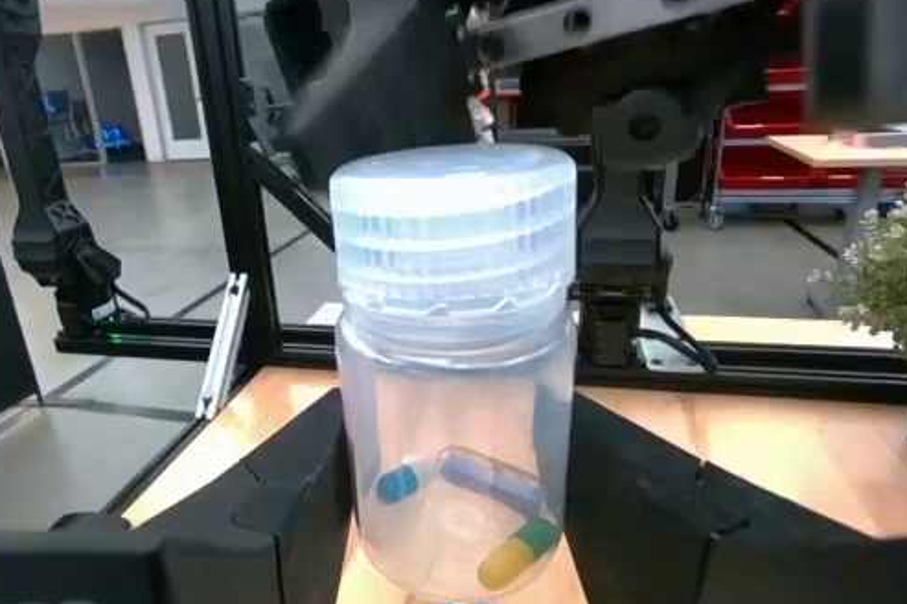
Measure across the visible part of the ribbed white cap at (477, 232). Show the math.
Physical span: about 3.2 cm
Edges: (335, 232), (574, 232)
Span in pixels = 574 - 335 = 239 px
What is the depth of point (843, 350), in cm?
54.3
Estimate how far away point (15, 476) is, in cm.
189.2
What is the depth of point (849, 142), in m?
2.18
